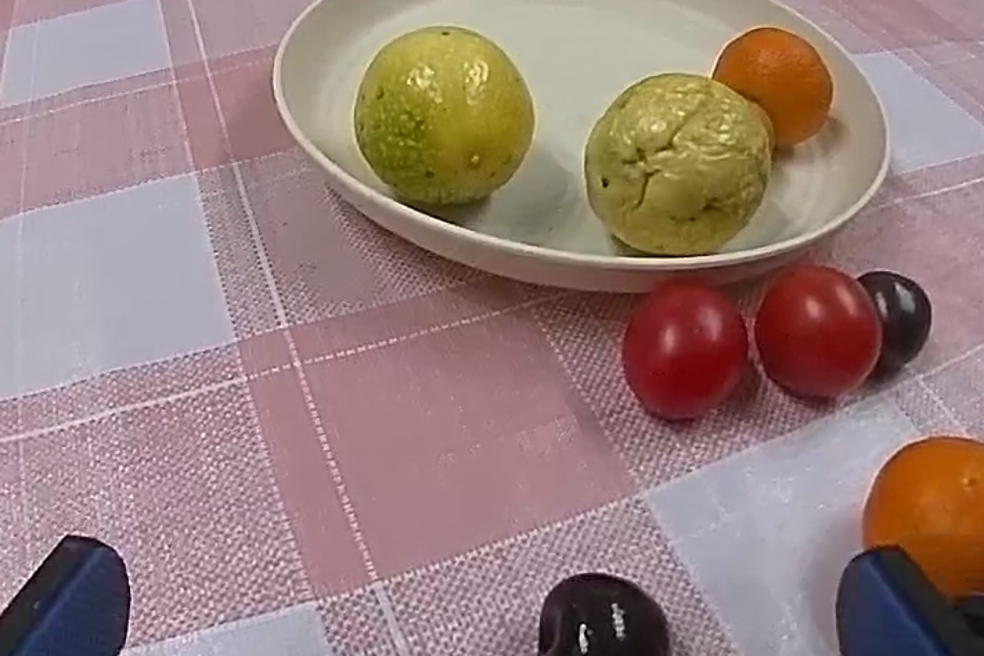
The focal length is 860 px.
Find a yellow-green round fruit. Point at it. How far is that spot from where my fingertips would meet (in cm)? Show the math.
Where the fingertips would meet: at (480, 523), depth ≈ 13.1 cm
Yellow-green round fruit: at (443, 115), depth ≈ 20.8 cm
Ahead = object depth - fingertip depth = 20.8 - 13.1 = 7.7 cm
Right of the fingertips ≈ -0.9 cm
Down from the fingertips ≈ -8.1 cm
Total distance = √(ahead² + right² + down²) = √(7.7² + (-0.9)² + (-8.1)²) = 11.2 cm
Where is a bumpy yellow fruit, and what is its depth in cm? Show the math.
Pixel: (677, 161)
Edges: (584, 165), (772, 165)
Apparent span = 772 - 584 = 188 px
Actual span ≈ 4.7 cm
Depth = focal length × actual span / apparent span = 860 × 4.7 / 188 = 21.5 cm
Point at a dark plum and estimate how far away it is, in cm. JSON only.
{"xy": [599, 647], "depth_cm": 13.4}
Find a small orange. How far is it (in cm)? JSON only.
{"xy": [772, 85], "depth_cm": 24.7}
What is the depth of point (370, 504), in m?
0.175
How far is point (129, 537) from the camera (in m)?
0.164
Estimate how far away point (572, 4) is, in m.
0.325
